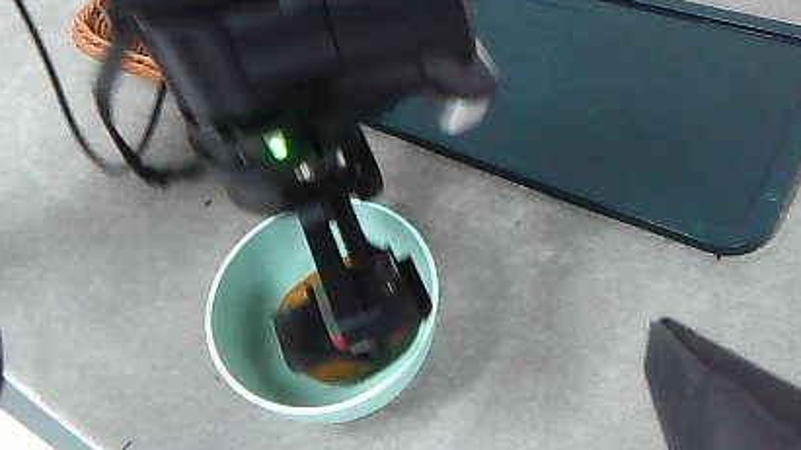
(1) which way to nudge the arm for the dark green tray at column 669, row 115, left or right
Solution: The dark green tray at column 669, row 115? right.
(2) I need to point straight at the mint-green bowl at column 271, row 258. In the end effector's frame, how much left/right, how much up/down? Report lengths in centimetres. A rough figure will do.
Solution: Move the gripper 3 cm left and 16 cm down.
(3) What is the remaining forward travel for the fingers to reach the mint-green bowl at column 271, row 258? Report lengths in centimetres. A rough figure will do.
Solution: It's 32 cm.
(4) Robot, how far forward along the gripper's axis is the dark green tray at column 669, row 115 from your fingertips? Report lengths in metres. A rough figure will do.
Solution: 0.38 m more.
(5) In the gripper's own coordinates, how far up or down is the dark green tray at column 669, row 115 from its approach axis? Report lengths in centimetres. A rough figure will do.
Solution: The up/down offset of the dark green tray at column 669, row 115 from the tool axis, in the end effector's frame, is 10 cm down.
